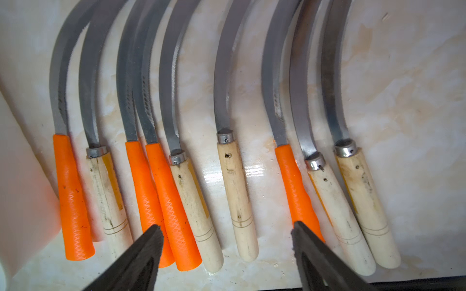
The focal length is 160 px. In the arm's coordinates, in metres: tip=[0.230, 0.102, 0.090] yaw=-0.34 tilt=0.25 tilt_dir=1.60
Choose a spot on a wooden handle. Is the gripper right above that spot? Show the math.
Wooden handle: pixel (371, 215)
Going straight down, the gripper lands at: (234, 180)
Gap right in the picture ≈ 0.133 m
Gap up in the picture ≈ -0.029 m
Picture right, in the arm's axes = (cos(yaw), sin(yaw)) = (cos(-0.34), sin(-0.34)) = (0.943, -0.333)
Picture up, in the arm's axes = (-sin(yaw), cos(yaw)) = (0.333, 0.943)
Move = gap right * picture right + gap up * picture up = 0.133 * (0.943, -0.333) + (-0.029) * (0.333, 0.943) = (0.116, -0.072) m
Target = tip + move = (0.230, 0.102) + (0.116, -0.072) = (0.346, 0.030) m
Distance to move = sqrt(0.116^2 + (-0.072)^2) = 0.137 m
Lined up (within 0.02 m)? 0.137 >= 0.02, so no
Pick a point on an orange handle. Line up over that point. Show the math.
Orange handle: pixel (80, 251)
Going straight down, the gripper lands at: (234, 180)
Gap right in the picture ≈ -0.185 m
Gap up in the picture ≈ -0.096 m
Picture right, in the arm's axes = (cos(yaw), sin(yaw)) = (cos(-0.34), sin(-0.34)) = (0.943, -0.333)
Picture up, in the arm's axes = (-sin(yaw), cos(yaw)) = (0.333, 0.943)
Move = gap right * picture right + gap up * picture up = -0.185 * (0.943, -0.333) + (-0.096) * (0.333, 0.943) = (-0.206, -0.029) m
Target = tip + move = (0.230, 0.102) + (-0.206, -0.029) = (0.024, 0.073) m
Distance to move = sqrt((-0.206)^2 + (-0.029)^2) = 0.208 m
Lined up before the move (within 0.02 m)? 0.208 >= 0.02, so no
